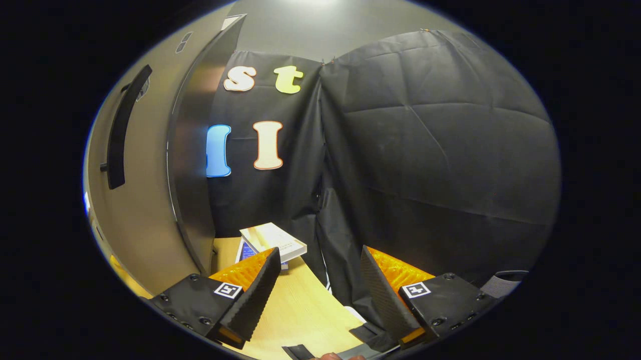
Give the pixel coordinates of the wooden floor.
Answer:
[300, 310]

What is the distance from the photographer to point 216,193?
64.7 centimetres

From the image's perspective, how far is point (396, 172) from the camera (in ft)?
1.703

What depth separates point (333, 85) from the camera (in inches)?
29.18

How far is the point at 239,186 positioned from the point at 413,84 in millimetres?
894

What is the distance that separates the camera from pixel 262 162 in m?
0.763

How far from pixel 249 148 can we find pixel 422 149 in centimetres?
74.2

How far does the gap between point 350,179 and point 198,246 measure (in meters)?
0.677

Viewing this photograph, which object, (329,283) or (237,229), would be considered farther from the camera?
(329,283)

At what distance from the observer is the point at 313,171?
0.904m

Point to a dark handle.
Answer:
[120,130]

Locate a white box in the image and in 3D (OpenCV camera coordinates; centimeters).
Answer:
(273,240), at (-18.4, 24.8, 56.5)

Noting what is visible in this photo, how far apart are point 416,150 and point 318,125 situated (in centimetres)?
60.7

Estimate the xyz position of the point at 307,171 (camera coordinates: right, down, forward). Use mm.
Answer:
(-74, -81, 902)

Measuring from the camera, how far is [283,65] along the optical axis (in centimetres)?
72.0

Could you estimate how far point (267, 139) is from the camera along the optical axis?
2.492ft

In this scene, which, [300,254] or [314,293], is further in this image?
[300,254]

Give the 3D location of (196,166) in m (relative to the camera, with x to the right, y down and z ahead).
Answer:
(-0.359, -0.057, 0.355)

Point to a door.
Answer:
[145,200]

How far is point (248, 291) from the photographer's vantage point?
2.60 inches

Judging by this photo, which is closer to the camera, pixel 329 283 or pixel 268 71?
pixel 268 71
